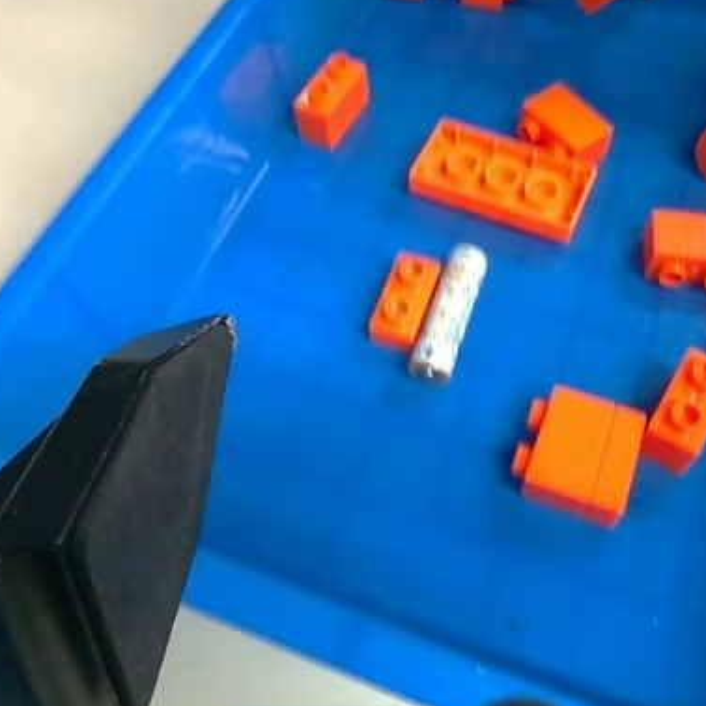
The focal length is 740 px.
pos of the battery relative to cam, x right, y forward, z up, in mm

7, 223, -2

